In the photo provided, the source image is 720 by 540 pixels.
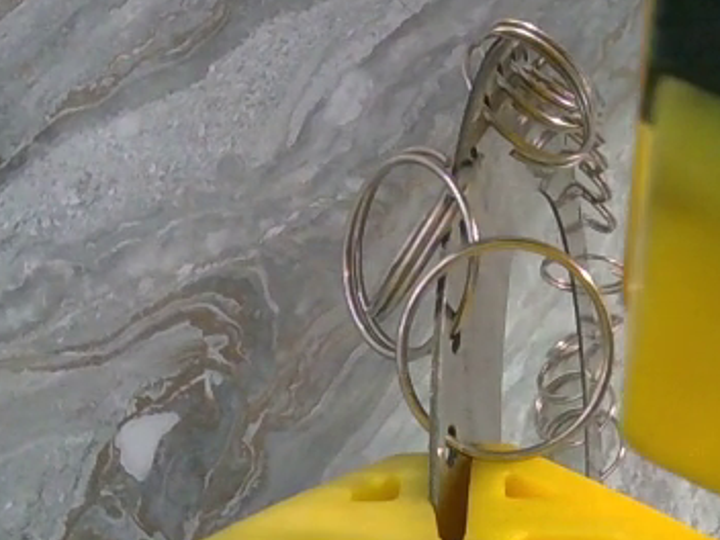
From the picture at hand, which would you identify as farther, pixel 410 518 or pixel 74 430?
pixel 74 430

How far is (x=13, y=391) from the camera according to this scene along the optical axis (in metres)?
0.286

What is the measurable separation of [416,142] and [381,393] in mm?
86

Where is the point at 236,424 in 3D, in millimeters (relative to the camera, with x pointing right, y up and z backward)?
(-37, -46, -252)

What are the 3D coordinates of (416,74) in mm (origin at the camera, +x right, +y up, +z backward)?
(20, 70, -282)

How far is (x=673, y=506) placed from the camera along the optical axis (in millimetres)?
199

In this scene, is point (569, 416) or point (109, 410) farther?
point (109, 410)

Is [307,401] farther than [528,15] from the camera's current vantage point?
No

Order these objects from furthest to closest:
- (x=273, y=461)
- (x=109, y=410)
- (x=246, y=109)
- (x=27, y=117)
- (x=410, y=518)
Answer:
1. (x=27, y=117)
2. (x=246, y=109)
3. (x=109, y=410)
4. (x=273, y=461)
5. (x=410, y=518)

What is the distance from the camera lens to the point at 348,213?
26.8cm

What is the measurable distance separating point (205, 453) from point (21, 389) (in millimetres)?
77

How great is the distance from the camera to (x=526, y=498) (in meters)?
0.080

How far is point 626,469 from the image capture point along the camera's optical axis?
0.678ft

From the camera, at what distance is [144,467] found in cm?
25.7

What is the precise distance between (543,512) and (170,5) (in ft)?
1.035

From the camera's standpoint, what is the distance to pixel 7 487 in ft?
0.890

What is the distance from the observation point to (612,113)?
0.815 feet

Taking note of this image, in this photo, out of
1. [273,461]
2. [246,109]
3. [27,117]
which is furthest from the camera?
[27,117]

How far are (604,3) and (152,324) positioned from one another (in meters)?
0.190

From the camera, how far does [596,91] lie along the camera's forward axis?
25.3cm

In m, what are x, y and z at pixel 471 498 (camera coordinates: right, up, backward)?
(0.011, -0.022, -0.079)

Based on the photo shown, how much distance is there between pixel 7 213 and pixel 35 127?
0.040 m

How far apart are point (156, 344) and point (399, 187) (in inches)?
3.74
